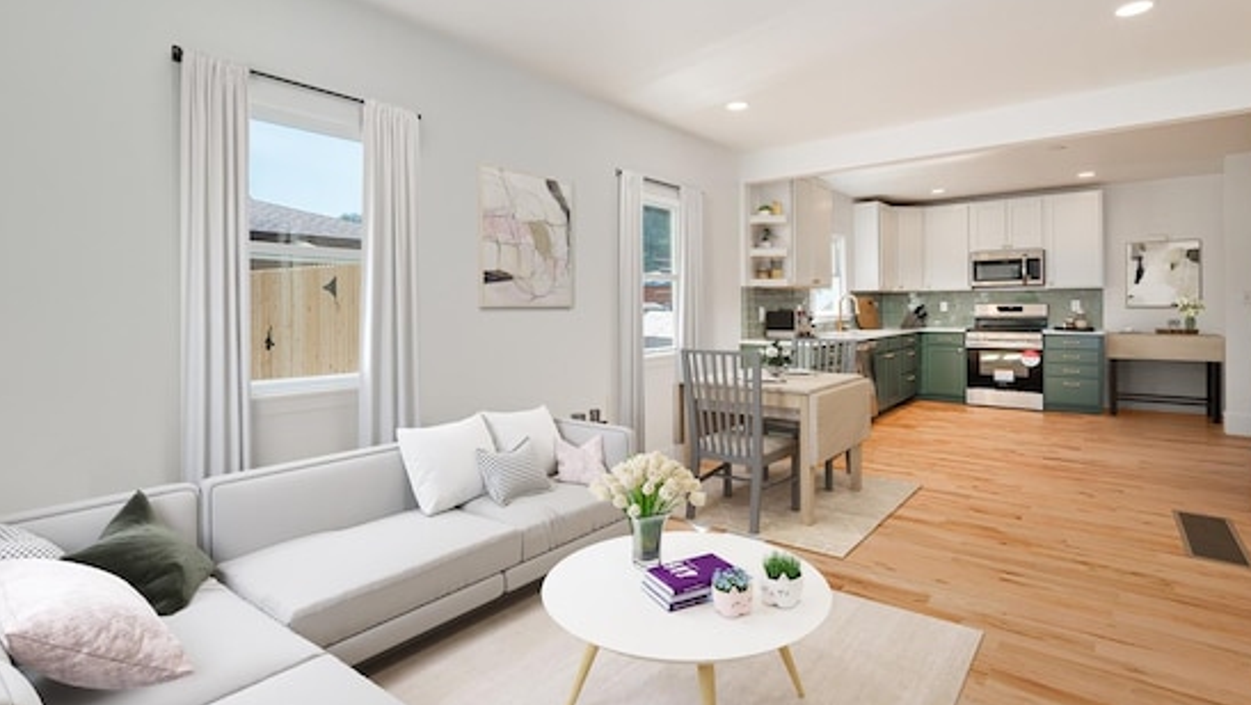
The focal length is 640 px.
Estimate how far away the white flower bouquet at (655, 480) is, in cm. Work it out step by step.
Edge pixels: (599, 499), (691, 472)
True span ≈ 32.5 cm
Apparent span = sqrt((691 - 599)^2 + (499 - 472)^2) = 96 px
Depth = focal length * true span / apparent span = 640 * 32.5 / 96 = 216.7 cm
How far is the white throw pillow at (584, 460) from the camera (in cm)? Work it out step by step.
Edge pixels: (590, 438), (589, 485)
True span ≈ 24.5 cm
Apparent span = sqrt((590 - 589)^2 + (485 - 438)^2) = 47 px
Depth = focal length * true span / apparent span = 640 * 24.5 / 47 = 333.6 cm
